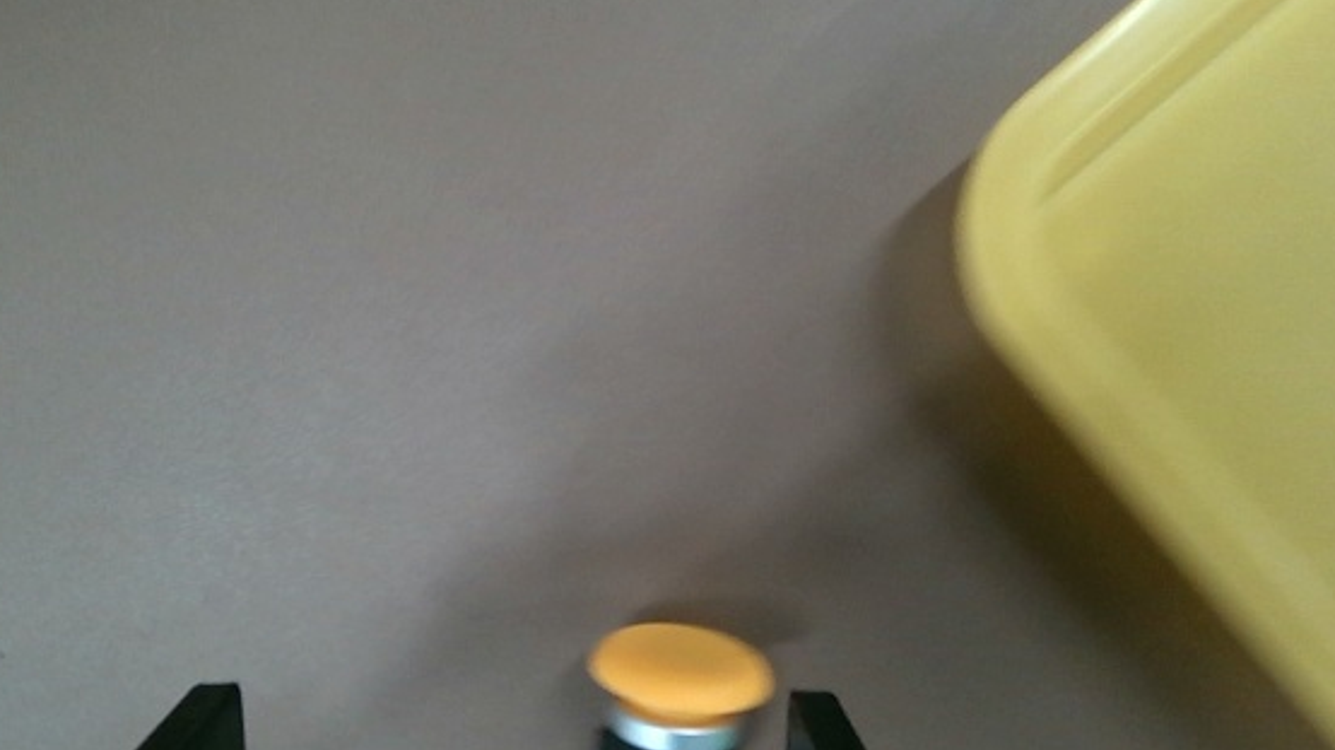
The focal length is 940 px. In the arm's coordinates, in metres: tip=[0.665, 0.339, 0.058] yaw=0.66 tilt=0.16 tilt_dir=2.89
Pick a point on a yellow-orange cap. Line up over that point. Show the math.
Yellow-orange cap: at (680, 676)
Where the gripper would land: (567, 615)
Error right in the image ~ 0.027 m
Error up in the image ~ -0.007 m
Image right, in the arm's axes = (cos(yaw), sin(yaw)) = (cos(0.66), sin(0.66)) = (0.790, 0.613)
Image up, in the arm's axes = (-sin(yaw), cos(yaw)) = (-0.613, 0.790)
Move = error right * image right + error up * image up = 0.027 * (0.790, 0.613) + (-0.007) * (-0.613, 0.790) = (0.026, 0.011) m
Goal = tip + move = (0.665, 0.339) + (0.026, 0.011) = (0.691, 0.350) m
Length of the move = sqrt(0.026**2 + 0.011**2) = 0.028 m
Already lined up (within 0.02 m)? 0.028 >= 0.02, so no
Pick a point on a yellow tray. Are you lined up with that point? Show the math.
Yellow tray: at (1155, 223)
Where the gripper would land: (567, 615)
Error right in the image ~ 0.141 m
Error up in the image ~ 0.093 m
Image right, in the arm's axes = (cos(yaw), sin(yaw)) = (cos(0.66), sin(0.66)) = (0.790, 0.613)
Image up, in the arm's axes = (-sin(yaw), cos(yaw)) = (-0.613, 0.790)
Move = error right * image right + error up * image up = 0.141 * (0.790, 0.613) + 0.093 * (-0.613, 0.790) = (0.054, 0.160) m
Goal = tip + move = (0.665, 0.339) + (0.054, 0.160) = (0.719, 0.499) m
Length of the move = sqrt(0.054**2 + 0.160**2) = 0.169 m
Lined up (within 0.02 m)? 0.169 >= 0.02, so no
